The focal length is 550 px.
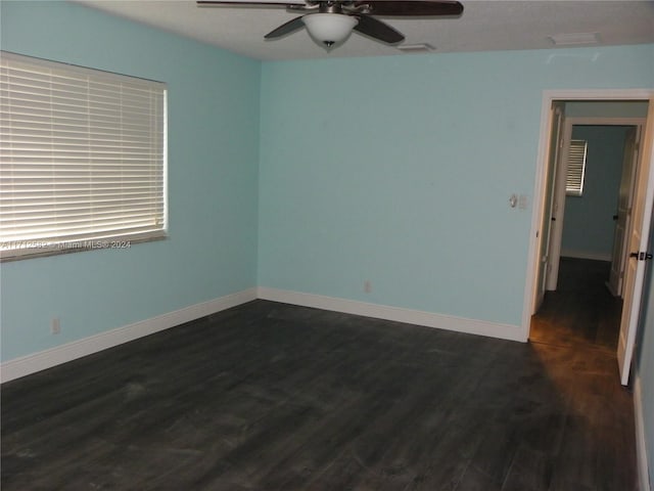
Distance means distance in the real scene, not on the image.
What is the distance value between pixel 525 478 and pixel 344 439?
3.13ft

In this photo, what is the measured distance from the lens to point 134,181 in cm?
444

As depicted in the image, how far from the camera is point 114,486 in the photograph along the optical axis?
8.33 feet

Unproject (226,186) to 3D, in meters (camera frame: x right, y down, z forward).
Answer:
(-1.00, -0.58, 5.44)

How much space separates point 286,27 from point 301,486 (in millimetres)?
2317

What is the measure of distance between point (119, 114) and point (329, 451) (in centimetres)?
294

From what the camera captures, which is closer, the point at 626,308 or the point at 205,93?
the point at 626,308

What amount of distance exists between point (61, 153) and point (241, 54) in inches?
87.5

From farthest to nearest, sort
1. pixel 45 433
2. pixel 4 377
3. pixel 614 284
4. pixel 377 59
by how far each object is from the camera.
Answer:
pixel 614 284
pixel 377 59
pixel 4 377
pixel 45 433

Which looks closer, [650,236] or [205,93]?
[650,236]

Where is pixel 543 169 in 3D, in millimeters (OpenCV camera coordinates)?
(1841, -648, 4688)

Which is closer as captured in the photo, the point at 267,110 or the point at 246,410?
the point at 246,410

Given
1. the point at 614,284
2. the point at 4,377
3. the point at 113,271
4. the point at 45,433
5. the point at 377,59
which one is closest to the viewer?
the point at 45,433

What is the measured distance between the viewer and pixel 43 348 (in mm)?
3807

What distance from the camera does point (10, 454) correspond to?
9.04 ft

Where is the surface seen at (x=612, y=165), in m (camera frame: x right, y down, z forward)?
(4.74, -1.33, 9.13)

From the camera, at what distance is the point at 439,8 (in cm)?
253

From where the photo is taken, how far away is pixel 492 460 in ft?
9.49

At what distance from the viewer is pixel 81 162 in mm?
3955

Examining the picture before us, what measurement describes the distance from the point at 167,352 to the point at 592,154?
7950 mm

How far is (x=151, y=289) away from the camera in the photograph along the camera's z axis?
15.3 ft

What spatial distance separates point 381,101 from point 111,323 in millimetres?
3091

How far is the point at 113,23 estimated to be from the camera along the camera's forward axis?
4.05 metres
